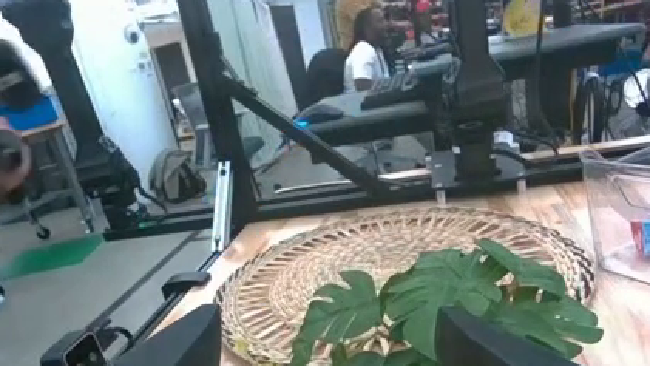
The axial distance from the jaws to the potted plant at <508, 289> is 116 millimetres.
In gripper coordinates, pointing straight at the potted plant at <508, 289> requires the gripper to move down.
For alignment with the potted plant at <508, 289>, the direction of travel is right.
